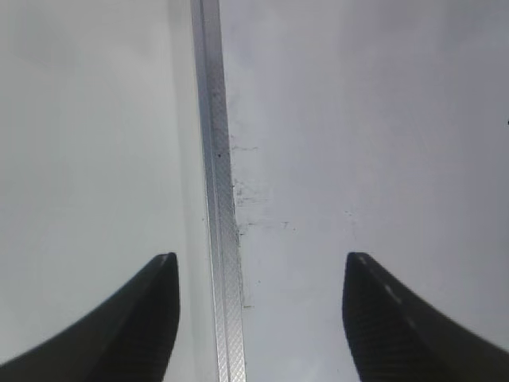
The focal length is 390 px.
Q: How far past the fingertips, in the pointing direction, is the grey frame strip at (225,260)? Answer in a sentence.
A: The gripper's remaining advance to be level with the grey frame strip at (225,260) is 4.5 in.
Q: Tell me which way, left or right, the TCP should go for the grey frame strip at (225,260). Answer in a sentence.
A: To center on the grey frame strip at (225,260), the arm must translate left.
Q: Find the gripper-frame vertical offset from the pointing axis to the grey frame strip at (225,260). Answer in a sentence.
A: The up/down move of the end effector in its own frame that lines it up with the grey frame strip at (225,260) is 2.6 in down.
